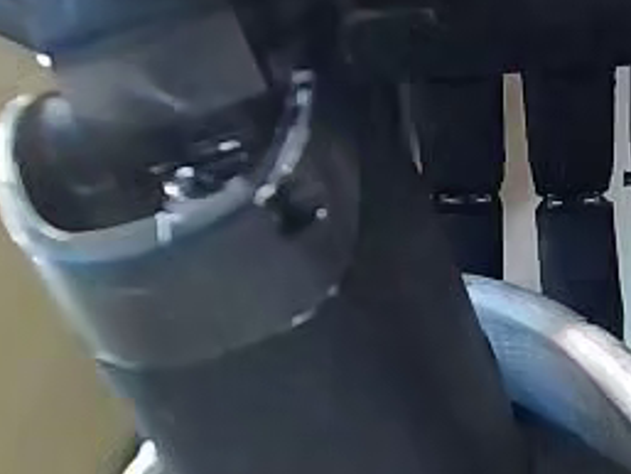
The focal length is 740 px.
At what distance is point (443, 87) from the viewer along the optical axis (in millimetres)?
123

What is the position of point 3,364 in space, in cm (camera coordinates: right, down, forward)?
(-8.0, 3.4, 21.9)

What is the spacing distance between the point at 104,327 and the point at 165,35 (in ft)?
0.08

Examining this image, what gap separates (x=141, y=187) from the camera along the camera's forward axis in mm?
65

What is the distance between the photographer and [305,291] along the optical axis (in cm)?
6.2

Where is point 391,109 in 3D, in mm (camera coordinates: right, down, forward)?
(7, -11, 65)

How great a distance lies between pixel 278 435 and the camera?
69mm

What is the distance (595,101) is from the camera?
12.3 centimetres

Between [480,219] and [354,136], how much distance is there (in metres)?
0.08

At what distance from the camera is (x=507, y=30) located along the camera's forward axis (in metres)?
0.06

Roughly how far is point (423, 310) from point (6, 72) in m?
0.14

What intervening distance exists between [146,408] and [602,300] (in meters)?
0.10

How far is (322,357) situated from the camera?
2.55 inches

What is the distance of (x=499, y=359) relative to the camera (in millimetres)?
95

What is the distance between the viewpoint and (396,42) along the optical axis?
6.2cm

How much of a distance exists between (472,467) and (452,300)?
0.058 feet

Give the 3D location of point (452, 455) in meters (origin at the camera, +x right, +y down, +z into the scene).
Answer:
(0.013, 0.022, 0.071)
